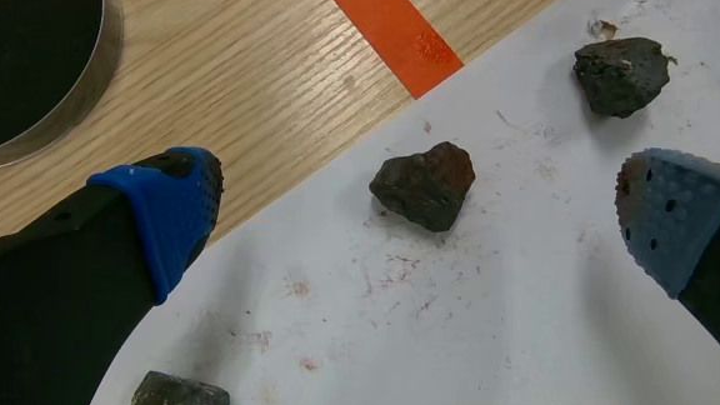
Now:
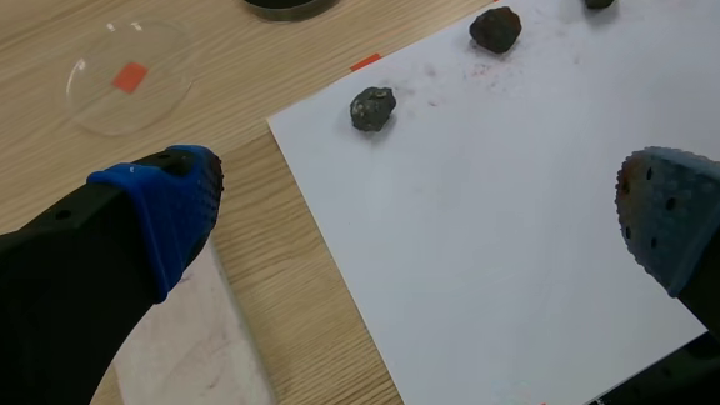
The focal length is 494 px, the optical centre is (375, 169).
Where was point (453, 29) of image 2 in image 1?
[337, 168]
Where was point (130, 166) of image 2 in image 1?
on the gripper
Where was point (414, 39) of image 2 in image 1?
[258, 199]
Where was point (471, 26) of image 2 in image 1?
[375, 185]
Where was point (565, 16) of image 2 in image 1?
[552, 127]
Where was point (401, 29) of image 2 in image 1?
[230, 175]
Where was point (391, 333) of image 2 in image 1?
out of view
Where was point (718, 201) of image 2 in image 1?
on the gripper
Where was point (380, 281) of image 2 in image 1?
out of view
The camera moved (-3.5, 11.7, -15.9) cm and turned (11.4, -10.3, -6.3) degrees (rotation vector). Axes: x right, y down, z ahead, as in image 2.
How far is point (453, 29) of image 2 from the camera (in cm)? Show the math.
Same point in image 1: (337, 168)
Lens distortion: small
Corrected for the turn = (337, 168) rotated by (-11.4, 10.3, 6.3) degrees = (421, 268)
Parallax in y = 268 - 29 = 239 px
Pixels from centre = 268 - 169 = 99 px
Depth = (focal length * move down - pixels from centre * move ahead) / parallax = (494 * 11.7 - 99 * (-15.9)) / 239 = (5779.8 - (-1574.1)) / 239 = 7353.9 / 239 = 30.8 cm
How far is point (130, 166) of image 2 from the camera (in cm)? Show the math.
Same point in image 1: it moves with the camera, so can't triangulate
Estimated depth ≈ 8.6 cm
